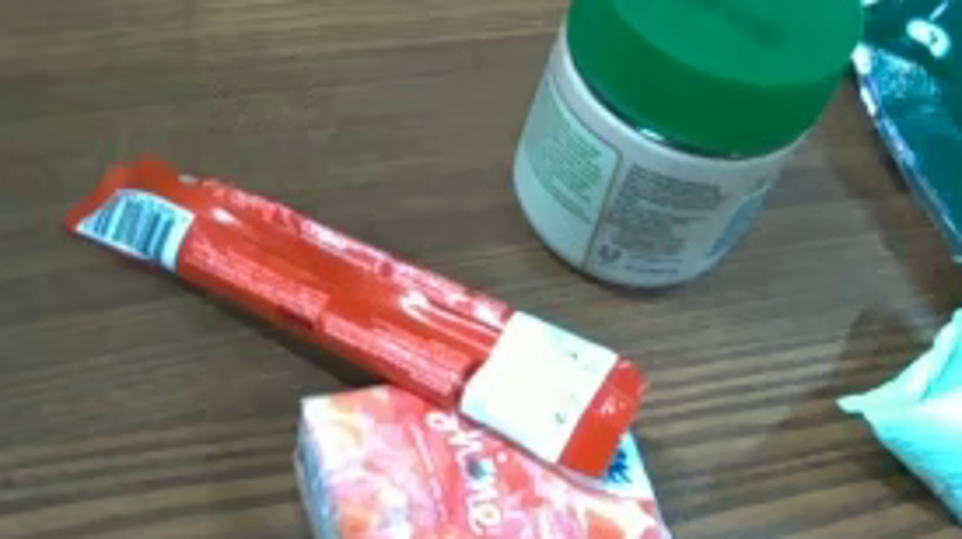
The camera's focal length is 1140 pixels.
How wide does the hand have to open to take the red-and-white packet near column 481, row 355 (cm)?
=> 2.6 cm.
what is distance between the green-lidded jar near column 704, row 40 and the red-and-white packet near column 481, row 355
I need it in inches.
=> 3.4 in.
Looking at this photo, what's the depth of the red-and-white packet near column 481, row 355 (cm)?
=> 25.2 cm.
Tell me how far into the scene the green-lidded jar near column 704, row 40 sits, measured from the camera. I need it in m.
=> 0.252 m.
